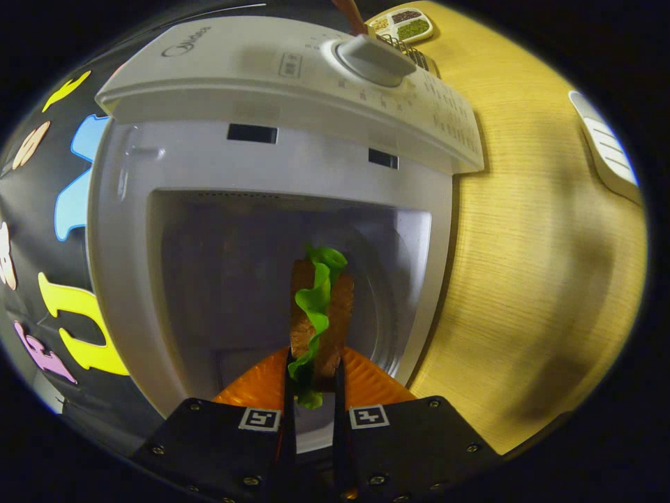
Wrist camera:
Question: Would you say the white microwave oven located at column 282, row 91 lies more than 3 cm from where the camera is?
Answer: yes

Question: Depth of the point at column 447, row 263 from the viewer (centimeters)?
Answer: About 18.7 cm.

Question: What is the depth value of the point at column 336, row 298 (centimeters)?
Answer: Roughly 11.1 cm from the viewpoint.

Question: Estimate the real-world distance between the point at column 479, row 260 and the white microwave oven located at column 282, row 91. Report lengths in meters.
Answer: I'd say 0.187 m.

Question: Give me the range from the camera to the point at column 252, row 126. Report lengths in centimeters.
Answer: Roughly 7.8 cm from the viewpoint.

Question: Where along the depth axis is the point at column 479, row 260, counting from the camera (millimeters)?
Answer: I'd say 160 mm.

